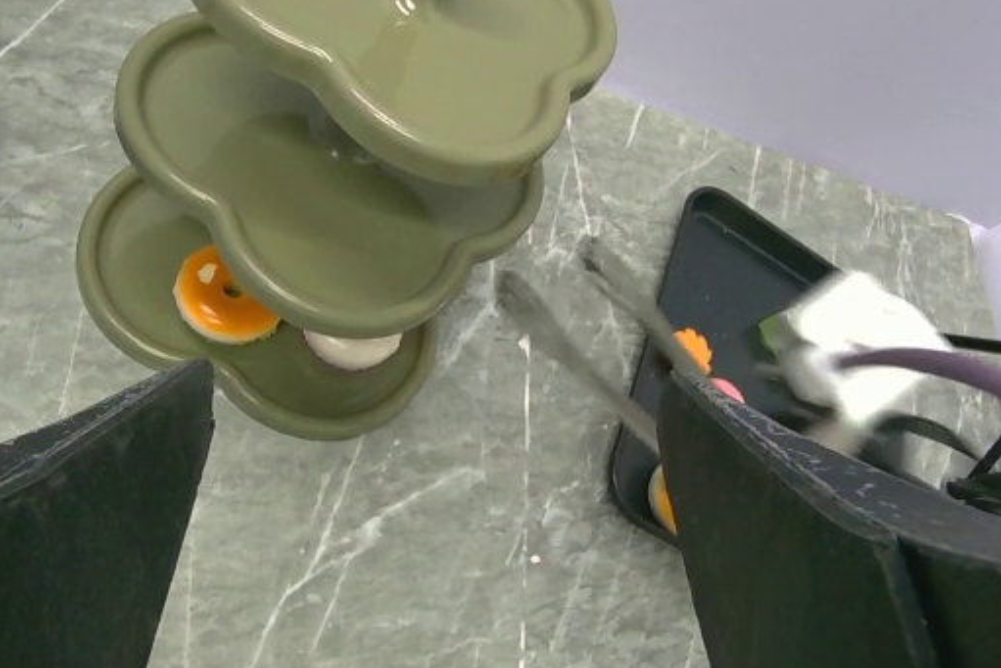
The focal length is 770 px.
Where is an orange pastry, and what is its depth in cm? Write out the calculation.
Pixel: (212, 300)
Endpoints: (183, 264), (252, 342)
Span in pixels = √((252 - 183)² + (342 - 264)²) = 104 px
Real span ≈ 6.6 cm
Distance from the camera = focal length · real span / span in pixels = 770 · 6.6 / 104 = 48.9 cm
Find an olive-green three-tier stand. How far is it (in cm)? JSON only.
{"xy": [355, 110], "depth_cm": 29.2}
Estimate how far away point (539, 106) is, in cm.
34.2
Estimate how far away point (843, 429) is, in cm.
29.7
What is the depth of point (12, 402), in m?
0.446
